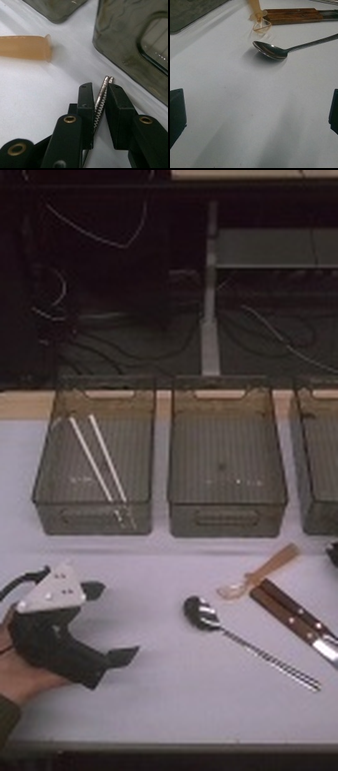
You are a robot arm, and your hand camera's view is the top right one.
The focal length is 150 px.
Input: Who's closer to the camera, the spoon at <274, 51> or the spot at pixel <206, 159>?
Output: The spot at pixel <206, 159>
Input: For this image, is the spot at pixel <326, 102> less than 8 centimeters away from the camera? Return a boolean.
Output: False
Input: I need the actual distance from the spoon at <274, 51> to the spot at pixel <266, 60>, not the on-screen one.
Output: 1.4 centimeters
Input: How far is the spot at pixel <305, 116> located from the spot at pixel <199, 70>?
Output: 11.9 centimeters
Input: Is the spot at pixel <274, 72> more in the foreground than the spot at pixel <305, 116>? Return a boolean.
Output: False
Input: i need the depth for the spot at pixel <238, 59>
Output: 18.1 centimeters
Input: how far away is the spot at pixel <199, 70> from the camera in this shot
Output: 16.3 centimeters
